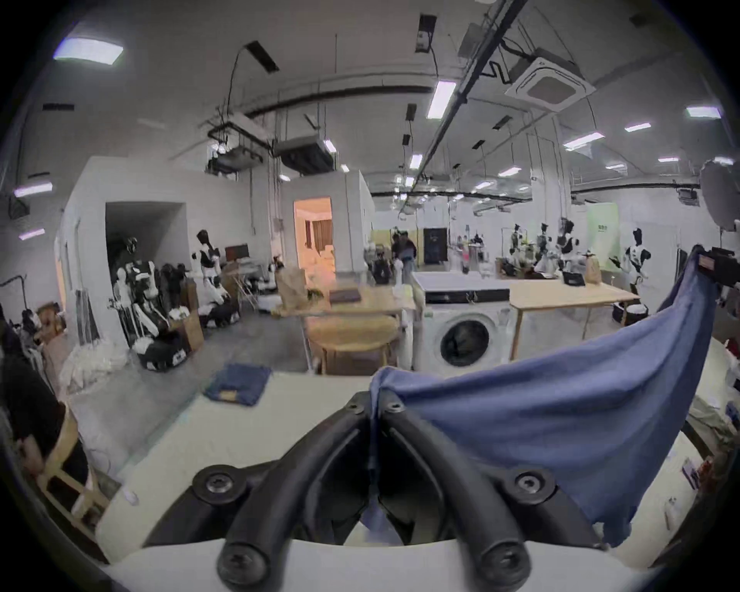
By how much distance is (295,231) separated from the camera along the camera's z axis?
5.914m

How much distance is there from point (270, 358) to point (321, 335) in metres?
0.914

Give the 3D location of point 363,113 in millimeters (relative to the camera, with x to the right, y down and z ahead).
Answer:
(-205, -5564, 5137)

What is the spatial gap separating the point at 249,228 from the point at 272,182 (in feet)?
4.637

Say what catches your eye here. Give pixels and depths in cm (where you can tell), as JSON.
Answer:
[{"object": "round wooden table", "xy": [352, 341], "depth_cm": 158.1}, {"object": "shirt", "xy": [560, 433]}, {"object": "washing machine", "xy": [461, 320], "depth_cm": 126.7}]

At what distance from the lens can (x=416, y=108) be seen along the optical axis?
4.885 metres

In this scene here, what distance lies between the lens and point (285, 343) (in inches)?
98.46

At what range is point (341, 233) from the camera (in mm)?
5952

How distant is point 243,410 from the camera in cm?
67.6

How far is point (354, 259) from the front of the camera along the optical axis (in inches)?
241.90

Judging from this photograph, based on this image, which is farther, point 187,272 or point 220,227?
point 220,227

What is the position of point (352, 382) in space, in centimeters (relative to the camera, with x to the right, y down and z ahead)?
(-8.0, 37.2, 90.6)

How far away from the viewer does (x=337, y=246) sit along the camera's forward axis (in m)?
6.046

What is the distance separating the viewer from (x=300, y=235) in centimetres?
611.4

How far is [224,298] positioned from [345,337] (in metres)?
2.579

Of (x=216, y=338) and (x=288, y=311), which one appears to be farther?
(x=216, y=338)

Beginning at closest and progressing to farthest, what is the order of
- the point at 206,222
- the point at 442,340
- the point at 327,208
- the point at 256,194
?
the point at 442,340
the point at 206,222
the point at 256,194
the point at 327,208

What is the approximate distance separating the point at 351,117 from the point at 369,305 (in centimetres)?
691.2
